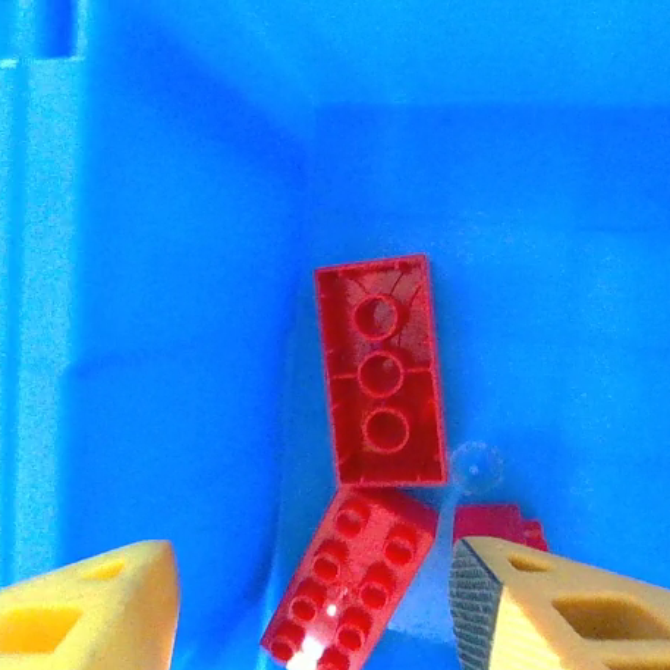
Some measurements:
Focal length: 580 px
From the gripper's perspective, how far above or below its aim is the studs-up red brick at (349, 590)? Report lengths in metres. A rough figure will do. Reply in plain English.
Should be 0.07 metres down.
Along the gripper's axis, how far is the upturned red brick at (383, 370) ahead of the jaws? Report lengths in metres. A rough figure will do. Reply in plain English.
Approx. 0.08 metres.
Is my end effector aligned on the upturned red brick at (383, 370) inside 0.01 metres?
No
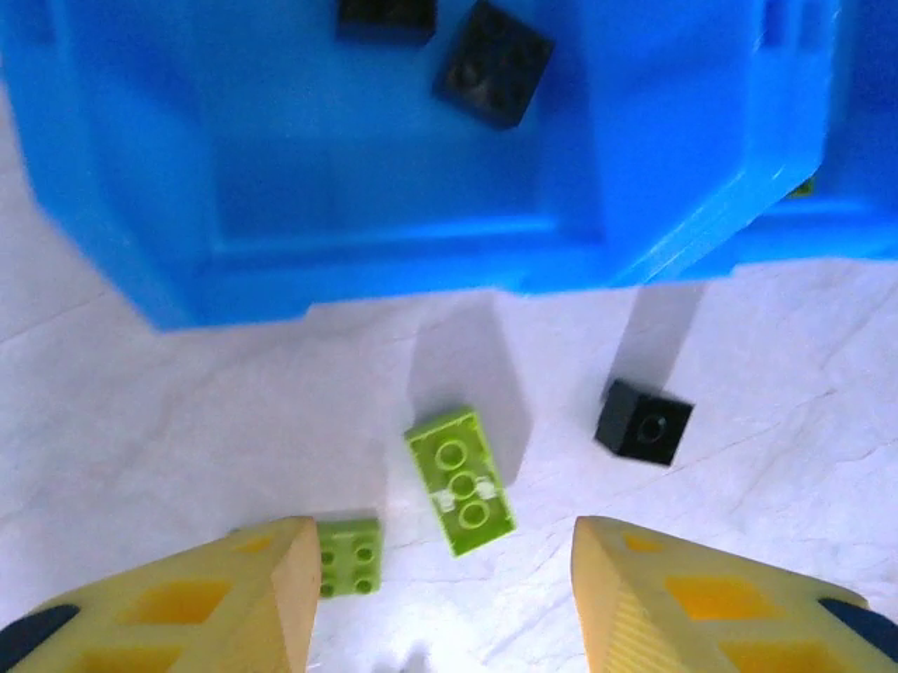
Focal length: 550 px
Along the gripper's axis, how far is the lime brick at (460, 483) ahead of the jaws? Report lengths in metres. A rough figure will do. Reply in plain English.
Approx. 0.12 metres.
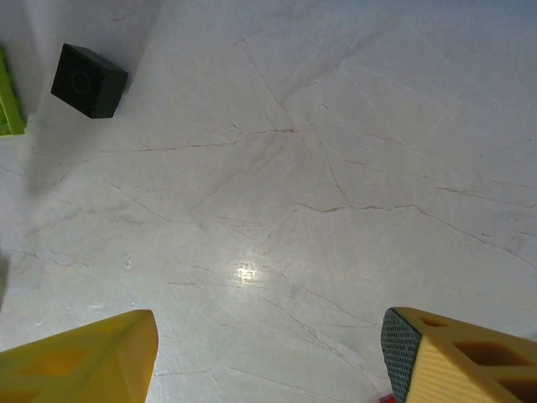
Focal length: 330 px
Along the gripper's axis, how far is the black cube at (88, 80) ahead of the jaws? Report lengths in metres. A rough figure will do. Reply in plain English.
Approx. 0.14 metres.
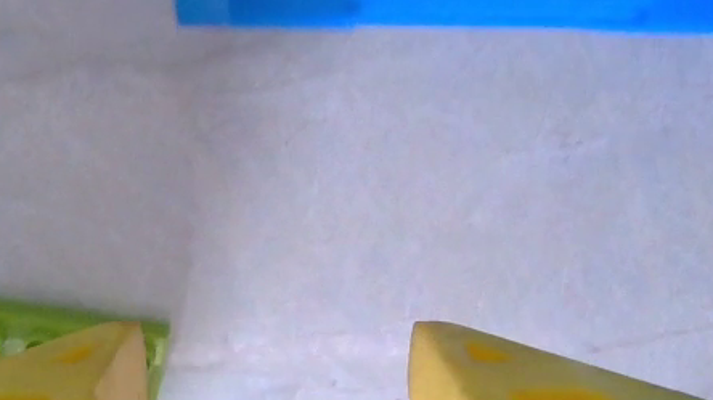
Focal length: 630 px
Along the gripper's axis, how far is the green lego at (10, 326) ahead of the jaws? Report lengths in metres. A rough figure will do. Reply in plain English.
Approx. 0.08 metres.
